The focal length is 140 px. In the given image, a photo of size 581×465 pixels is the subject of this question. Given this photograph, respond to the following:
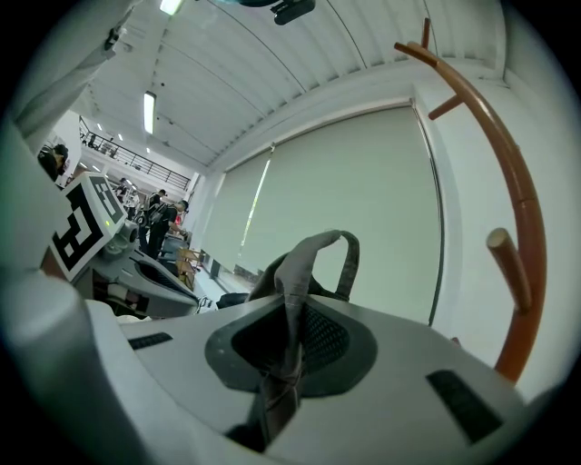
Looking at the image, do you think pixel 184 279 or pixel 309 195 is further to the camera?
pixel 184 279

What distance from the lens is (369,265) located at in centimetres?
72.6

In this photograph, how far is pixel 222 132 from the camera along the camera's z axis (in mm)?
2108

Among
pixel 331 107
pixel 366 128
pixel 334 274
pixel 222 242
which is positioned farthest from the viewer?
pixel 222 242

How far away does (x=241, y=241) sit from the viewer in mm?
1618

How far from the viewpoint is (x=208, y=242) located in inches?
92.37

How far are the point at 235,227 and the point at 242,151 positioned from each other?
1.45 meters

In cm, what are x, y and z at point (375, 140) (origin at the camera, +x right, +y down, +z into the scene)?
(66.5, -71.3, 90.7)

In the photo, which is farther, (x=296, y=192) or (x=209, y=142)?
(x=209, y=142)

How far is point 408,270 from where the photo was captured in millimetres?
592

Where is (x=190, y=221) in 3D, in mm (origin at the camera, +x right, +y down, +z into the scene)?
(-2673, -179, 3071)

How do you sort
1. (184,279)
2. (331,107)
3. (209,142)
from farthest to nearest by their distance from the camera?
(209,142) > (184,279) > (331,107)

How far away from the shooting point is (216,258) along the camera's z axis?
194.5 centimetres

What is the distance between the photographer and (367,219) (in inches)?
32.04

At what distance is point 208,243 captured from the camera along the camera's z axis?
2.32 m

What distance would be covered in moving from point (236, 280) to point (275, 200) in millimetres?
1313

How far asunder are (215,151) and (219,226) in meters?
1.94

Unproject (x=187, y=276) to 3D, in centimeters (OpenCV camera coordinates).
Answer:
(-205.7, 94.3, 220.1)

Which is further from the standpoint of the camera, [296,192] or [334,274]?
[296,192]

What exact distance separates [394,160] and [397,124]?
40.2 centimetres

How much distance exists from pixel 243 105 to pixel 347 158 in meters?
1.74

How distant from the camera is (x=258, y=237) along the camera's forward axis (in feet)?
4.68

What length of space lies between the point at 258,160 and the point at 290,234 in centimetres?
151.6
